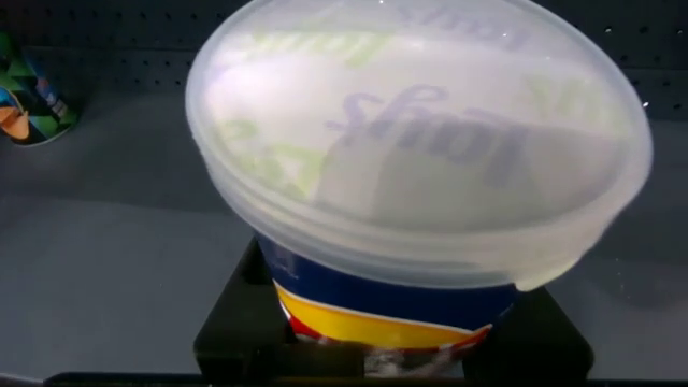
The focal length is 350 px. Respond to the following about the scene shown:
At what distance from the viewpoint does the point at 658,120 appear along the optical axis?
336mm

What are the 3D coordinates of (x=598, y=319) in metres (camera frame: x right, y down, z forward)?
(0.163, 0.080, 0.228)

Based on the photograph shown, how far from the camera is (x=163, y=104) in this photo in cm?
38.5

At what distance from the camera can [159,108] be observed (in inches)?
15.04

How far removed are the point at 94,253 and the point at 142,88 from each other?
21.1 centimetres

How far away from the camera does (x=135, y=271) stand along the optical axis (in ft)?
0.854

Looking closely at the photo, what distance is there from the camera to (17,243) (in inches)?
11.12

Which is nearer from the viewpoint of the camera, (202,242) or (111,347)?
(111,347)

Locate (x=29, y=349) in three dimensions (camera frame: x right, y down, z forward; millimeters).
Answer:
(-205, 100, 229)

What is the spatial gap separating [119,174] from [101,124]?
8.8 cm

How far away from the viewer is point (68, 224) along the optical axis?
291 mm

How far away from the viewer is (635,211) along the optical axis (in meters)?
0.279

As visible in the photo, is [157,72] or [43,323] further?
[157,72]

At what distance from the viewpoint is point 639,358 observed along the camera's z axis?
0.701 ft

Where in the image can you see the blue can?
(419, 183)

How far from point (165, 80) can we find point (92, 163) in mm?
117

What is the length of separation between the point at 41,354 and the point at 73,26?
0.308m

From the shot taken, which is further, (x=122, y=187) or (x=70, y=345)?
(x=122, y=187)
